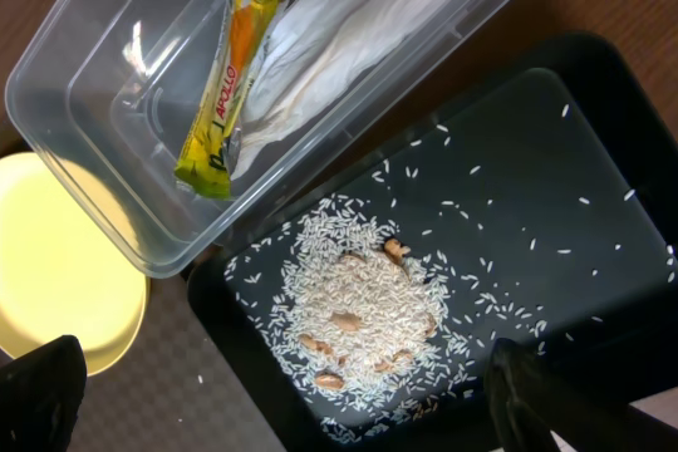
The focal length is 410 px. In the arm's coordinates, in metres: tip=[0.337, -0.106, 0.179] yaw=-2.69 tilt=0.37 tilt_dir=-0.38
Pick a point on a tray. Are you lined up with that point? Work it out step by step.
Tray: at (555, 157)
Going straight down, the gripper lands at: (351, 234)
Offset right in the image ≈ 0.115 m
Offset up in the image ≈ 0.051 m
Image right, in the arm's axes = (cos(yaw), sin(yaw)) = (cos(-2.69), sin(-2.69)) = (-0.900, -0.436)
Image up, in the arm's axes = (-sin(yaw), cos(yaw)) = (0.436, -0.900)
Move = offset right × image right + offset up × image up = 0.115 × (-0.900, -0.436) + 0.051 × (0.436, -0.900) = (-0.081, -0.096) m
New position = tip + move = (0.337, -0.106) + (-0.081, -0.096) = (0.256, -0.202) m
Distance to move = √((-0.081)² + (-0.096)²) = 0.126 m
Lined up (within 0.02 m)? 0.126 ≥ 0.02, so no
